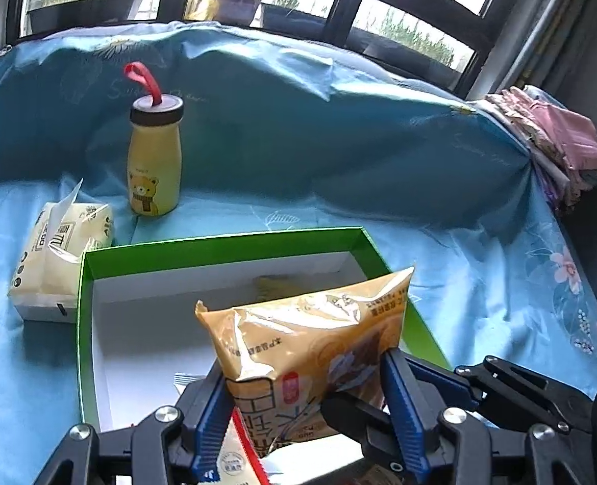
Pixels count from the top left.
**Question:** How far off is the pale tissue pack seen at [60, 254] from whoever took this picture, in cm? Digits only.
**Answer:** 21.3

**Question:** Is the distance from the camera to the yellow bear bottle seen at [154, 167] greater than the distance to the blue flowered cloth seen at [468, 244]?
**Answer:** No.

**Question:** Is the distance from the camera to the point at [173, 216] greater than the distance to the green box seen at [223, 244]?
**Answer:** Yes.

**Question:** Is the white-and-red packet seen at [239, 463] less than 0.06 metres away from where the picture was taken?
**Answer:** No.

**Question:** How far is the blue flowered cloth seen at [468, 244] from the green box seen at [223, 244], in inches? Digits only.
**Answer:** 16.2

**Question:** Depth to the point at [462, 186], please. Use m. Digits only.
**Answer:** 0.523

